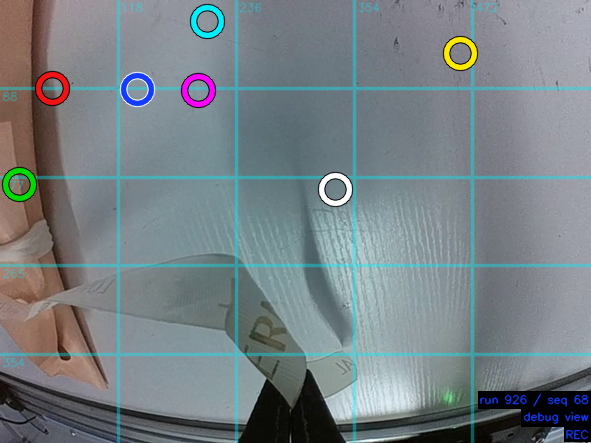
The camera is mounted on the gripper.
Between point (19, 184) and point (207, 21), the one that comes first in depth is point (207, 21).
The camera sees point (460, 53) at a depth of 0.125m.
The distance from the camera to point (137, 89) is 0.158m.
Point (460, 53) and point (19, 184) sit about 0.280m from each other.
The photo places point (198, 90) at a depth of 0.154m.
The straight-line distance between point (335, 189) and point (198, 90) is 0.090m.
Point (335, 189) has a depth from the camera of 0.162m.
